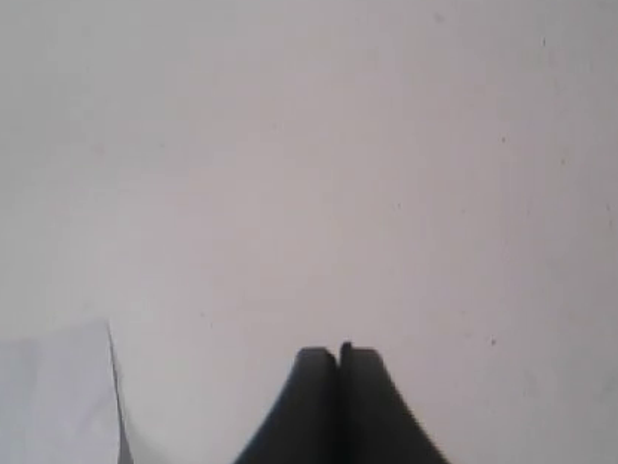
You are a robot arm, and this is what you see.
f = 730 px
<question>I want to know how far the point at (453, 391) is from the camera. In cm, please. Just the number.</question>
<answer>31.5</answer>
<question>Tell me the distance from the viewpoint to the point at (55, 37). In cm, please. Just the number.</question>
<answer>34.1</answer>
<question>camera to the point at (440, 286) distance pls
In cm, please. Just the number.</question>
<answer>32.0</answer>
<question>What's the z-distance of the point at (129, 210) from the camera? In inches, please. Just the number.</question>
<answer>13.1</answer>
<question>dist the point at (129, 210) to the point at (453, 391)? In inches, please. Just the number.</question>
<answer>6.4</answer>
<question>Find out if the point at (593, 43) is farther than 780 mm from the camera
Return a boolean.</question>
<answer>False</answer>
